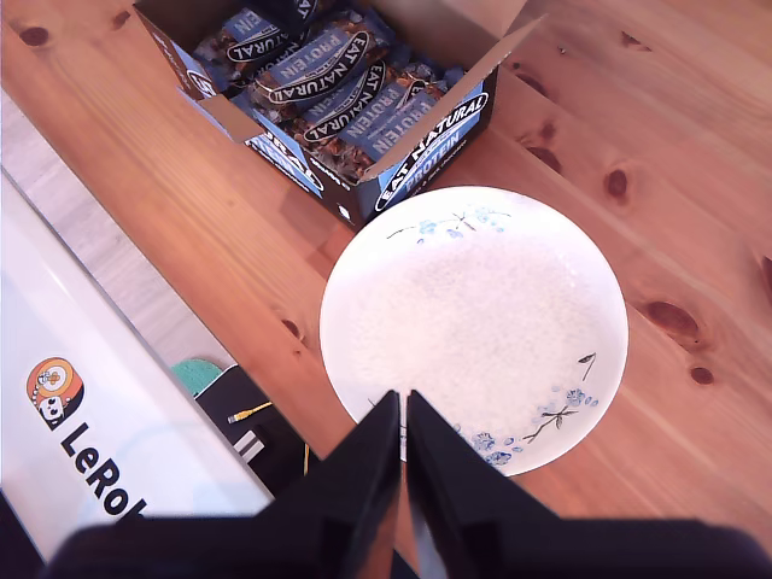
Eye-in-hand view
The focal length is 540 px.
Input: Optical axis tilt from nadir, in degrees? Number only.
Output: 22
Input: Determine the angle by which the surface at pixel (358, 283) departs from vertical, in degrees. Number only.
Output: 43
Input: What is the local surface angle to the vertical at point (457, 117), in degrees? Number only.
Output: 9
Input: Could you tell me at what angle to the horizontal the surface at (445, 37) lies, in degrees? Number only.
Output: 87
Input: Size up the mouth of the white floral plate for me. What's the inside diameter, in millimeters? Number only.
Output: 177
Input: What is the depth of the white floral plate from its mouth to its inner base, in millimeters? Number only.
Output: 29
